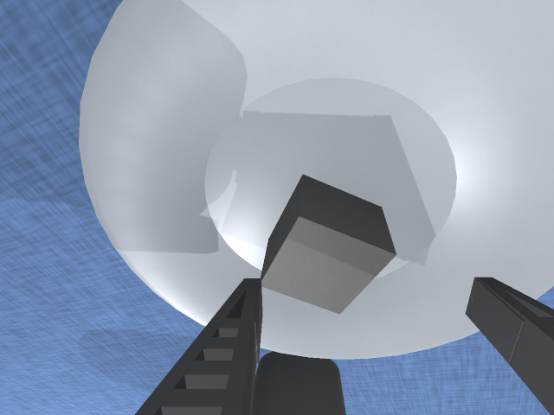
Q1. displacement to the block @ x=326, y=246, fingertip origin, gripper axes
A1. 0.6 inches left / 0.8 inches up / 0.2 inches back

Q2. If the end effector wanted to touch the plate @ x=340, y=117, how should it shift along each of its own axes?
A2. 0.4 inches left / 2.2 inches up / 0.4 inches forward

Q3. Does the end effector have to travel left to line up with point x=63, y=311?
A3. yes

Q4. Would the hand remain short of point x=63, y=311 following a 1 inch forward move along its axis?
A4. yes

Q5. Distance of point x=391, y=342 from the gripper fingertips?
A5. roughly 1.9 inches

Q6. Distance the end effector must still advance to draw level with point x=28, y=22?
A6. roughly 0.6 inches

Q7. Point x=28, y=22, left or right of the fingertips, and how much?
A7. 4.0 inches left

